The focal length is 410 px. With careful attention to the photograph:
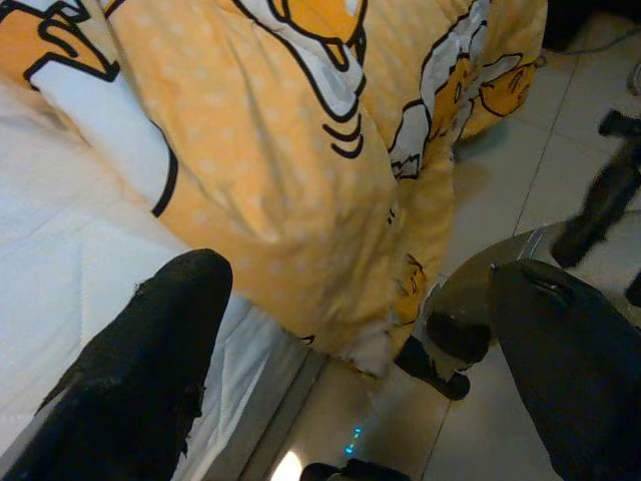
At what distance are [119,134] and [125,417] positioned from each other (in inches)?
10.20

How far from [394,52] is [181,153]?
24.2cm

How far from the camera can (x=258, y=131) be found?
31.8 centimetres

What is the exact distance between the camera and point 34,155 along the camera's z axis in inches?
12.00

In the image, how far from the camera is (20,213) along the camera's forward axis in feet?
0.932

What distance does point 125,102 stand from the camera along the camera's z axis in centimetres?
27.6

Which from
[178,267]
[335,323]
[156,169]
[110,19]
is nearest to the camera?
[178,267]

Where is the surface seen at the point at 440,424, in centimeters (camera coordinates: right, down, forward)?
(23.2, 35.8, 80.0)

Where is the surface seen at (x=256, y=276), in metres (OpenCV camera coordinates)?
(-0.049, 0.025, 0.307)

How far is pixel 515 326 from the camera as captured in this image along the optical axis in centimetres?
8.8

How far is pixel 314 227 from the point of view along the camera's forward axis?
1.097ft

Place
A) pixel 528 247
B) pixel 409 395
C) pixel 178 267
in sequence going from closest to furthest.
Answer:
pixel 178 267
pixel 528 247
pixel 409 395

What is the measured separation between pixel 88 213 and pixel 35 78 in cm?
9.1

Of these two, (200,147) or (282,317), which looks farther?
(282,317)

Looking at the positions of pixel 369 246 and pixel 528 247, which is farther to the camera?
pixel 369 246

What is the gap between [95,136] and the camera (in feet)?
0.888

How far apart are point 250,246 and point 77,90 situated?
150mm

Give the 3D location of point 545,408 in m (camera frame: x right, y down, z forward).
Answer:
(0.041, 0.031, 0.075)

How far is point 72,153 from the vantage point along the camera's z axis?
0.307 metres

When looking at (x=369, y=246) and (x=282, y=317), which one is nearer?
(x=282, y=317)

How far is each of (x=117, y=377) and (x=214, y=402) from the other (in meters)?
0.270

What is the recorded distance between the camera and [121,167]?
27.8 centimetres

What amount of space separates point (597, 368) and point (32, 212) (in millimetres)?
333
